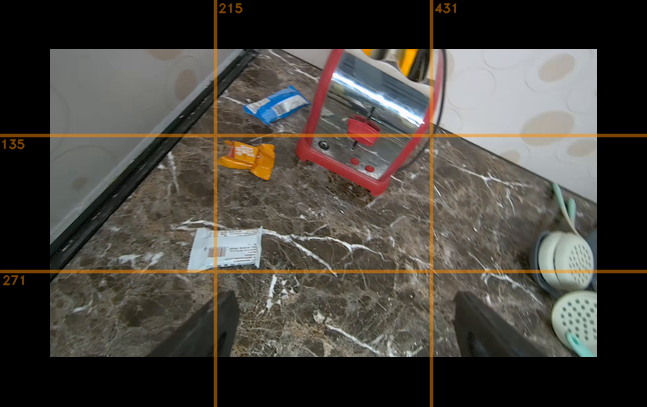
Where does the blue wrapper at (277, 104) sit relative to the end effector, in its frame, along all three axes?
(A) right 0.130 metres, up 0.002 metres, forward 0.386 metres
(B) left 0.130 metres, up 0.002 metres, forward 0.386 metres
B
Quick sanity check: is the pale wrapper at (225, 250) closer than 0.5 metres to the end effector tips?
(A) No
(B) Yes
B
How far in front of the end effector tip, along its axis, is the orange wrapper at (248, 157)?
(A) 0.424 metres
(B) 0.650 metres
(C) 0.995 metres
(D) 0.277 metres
D
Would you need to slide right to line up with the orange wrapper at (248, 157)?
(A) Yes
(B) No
B
